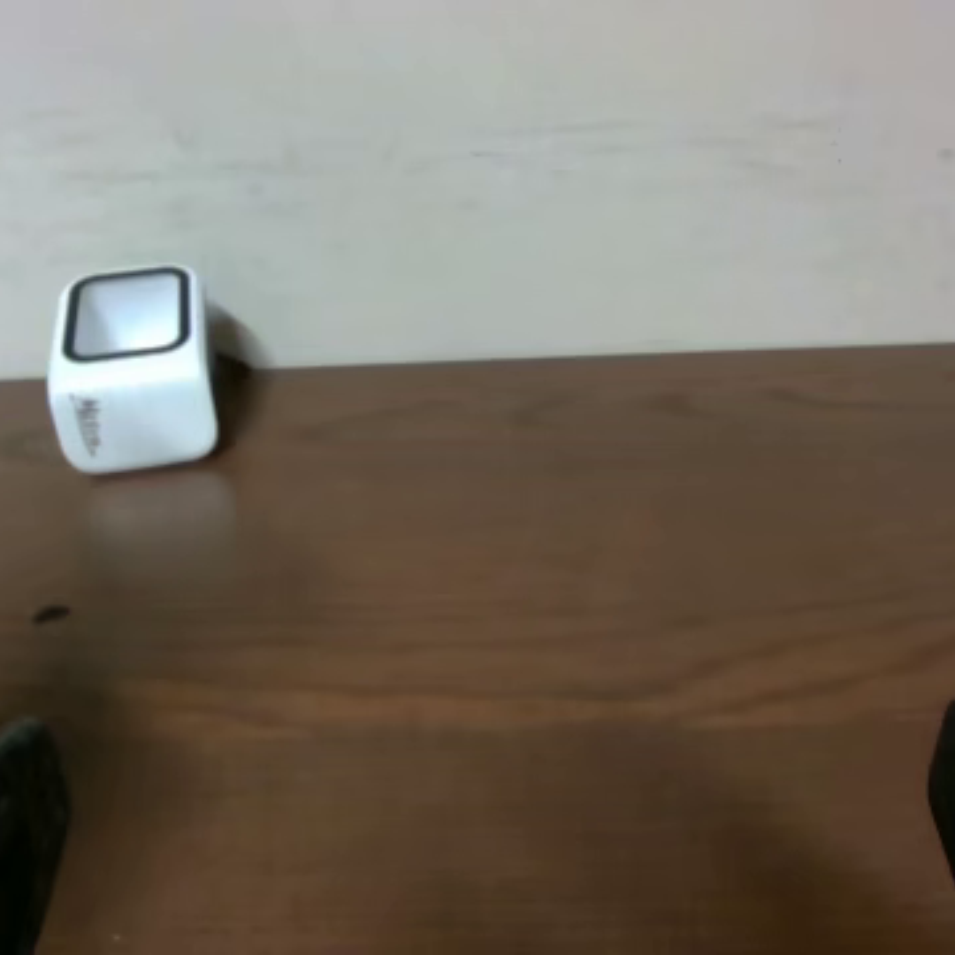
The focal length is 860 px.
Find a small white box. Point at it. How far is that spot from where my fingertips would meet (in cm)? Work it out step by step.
Where the fingertips would meet: pixel (481, 790), depth ≈ 9.5 cm
Small white box: pixel (128, 362), depth ≈ 47.1 cm
Forward = object depth - fingertip depth = 47.1 - 9.5 = 37.6 cm
Right of the fingertips ≈ -19.4 cm
Down from the fingertips ≈ -9.6 cm
Straight-line distance = √(forward² + right² + down²) = √(37.6² + (-19.4)² + (-9.6)²) = 43.4 cm
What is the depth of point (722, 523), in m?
0.42
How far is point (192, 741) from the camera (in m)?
0.32
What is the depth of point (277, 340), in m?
0.60
